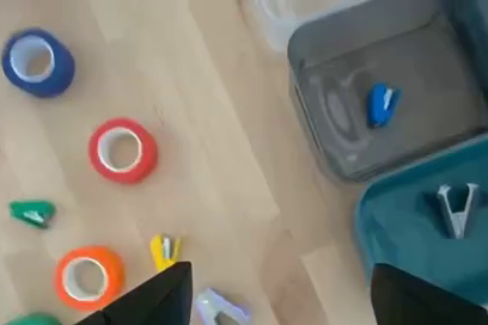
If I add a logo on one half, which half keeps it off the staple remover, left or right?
left
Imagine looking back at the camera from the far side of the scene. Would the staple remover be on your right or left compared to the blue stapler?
left
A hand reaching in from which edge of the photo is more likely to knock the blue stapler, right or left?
right
